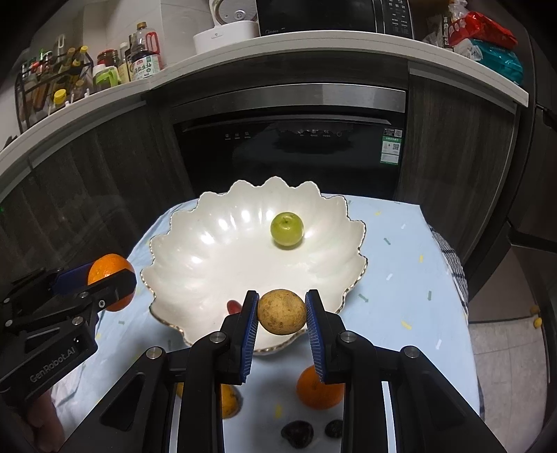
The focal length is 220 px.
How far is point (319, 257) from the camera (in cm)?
29.4
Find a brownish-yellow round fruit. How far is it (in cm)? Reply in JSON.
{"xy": [282, 314], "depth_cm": 10.0}
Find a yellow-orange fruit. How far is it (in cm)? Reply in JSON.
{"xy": [230, 401], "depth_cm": 15.2}
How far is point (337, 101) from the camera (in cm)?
36.1
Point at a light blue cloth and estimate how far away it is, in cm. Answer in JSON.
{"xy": [400, 272], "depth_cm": 26.4}
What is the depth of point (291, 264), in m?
0.29
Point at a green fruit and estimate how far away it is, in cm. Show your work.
Location: (286, 229)
Opposite edges: (287, 212), (287, 247)
Size in the image = 247 - 212 = 35 px
Physical size ~ 5.0 cm
Depth = focal length * physical size / size in the image = 220 * 5.0 / 35 = 31.4 cm
